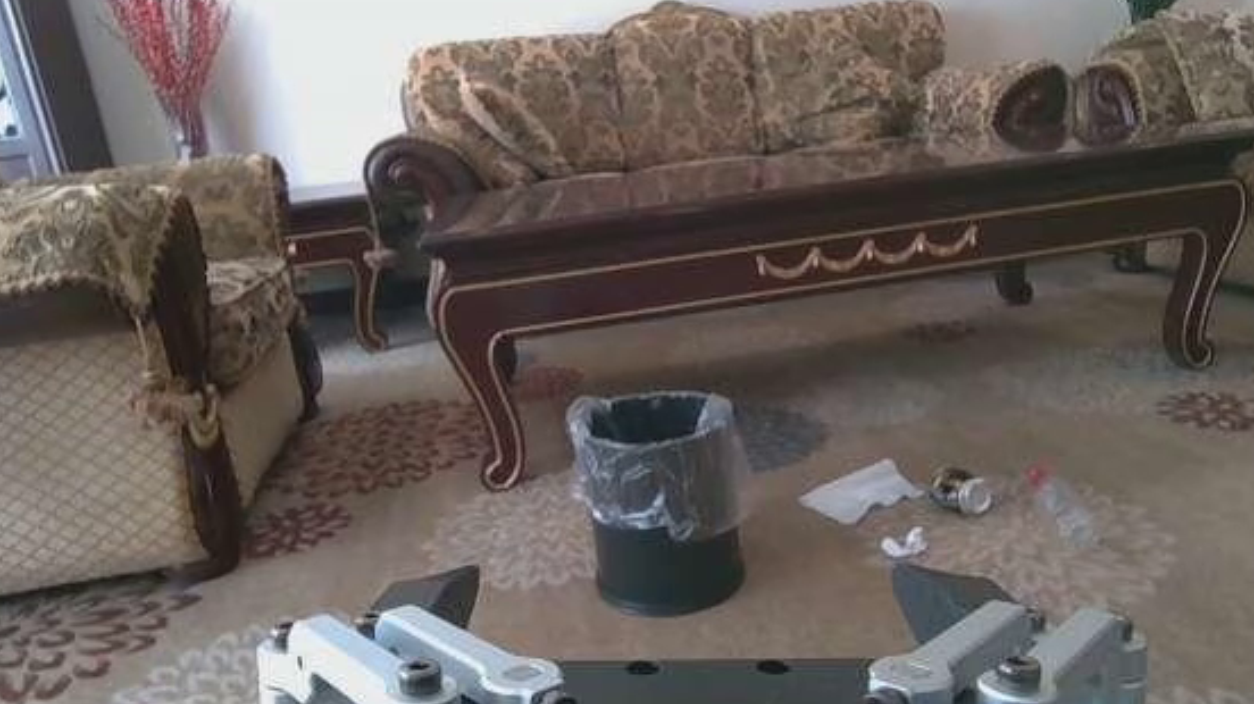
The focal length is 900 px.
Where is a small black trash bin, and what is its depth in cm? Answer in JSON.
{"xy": [662, 455], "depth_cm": 120.2}
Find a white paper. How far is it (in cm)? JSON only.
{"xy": [878, 484], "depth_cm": 156.4}
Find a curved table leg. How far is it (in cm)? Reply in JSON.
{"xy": [1014, 287], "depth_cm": 262.2}
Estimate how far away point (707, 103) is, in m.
3.369
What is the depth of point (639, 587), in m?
1.279
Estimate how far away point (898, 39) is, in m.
3.412
